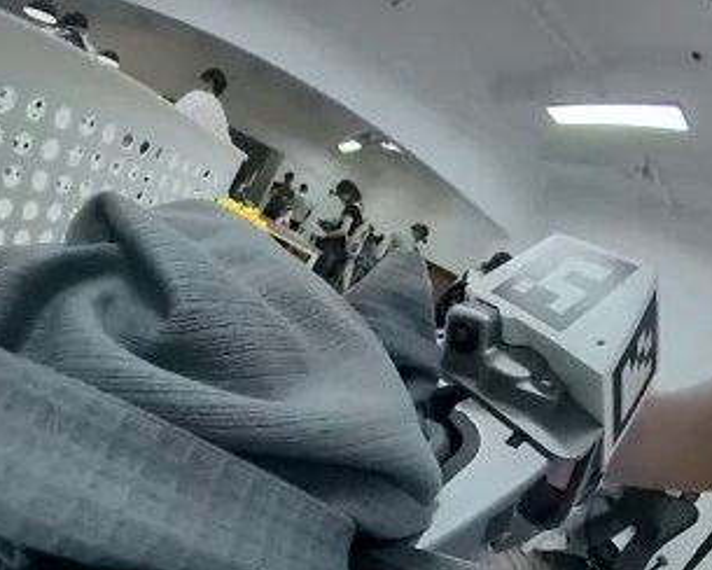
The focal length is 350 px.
**Give a pixel on any clothes, and its distance along the optical axis in centimeters. If it isn't there, say "absent".**
[131, 402], 5.3 centimetres

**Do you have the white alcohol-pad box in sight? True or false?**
false

